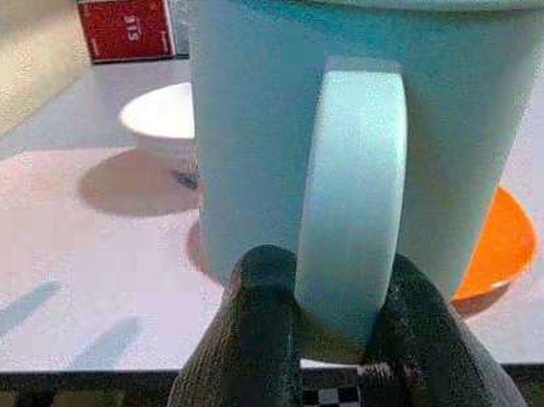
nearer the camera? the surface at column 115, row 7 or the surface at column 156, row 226 the surface at column 156, row 226
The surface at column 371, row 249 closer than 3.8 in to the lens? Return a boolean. true
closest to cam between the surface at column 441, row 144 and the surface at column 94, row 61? the surface at column 441, row 144
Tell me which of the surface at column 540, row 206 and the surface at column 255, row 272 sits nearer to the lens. the surface at column 255, row 272
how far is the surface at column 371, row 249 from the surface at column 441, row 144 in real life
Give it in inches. roughly 1.5 in
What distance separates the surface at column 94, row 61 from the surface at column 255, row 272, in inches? roughly 37.6 in
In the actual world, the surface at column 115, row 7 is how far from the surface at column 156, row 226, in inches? roughly 25.2 in
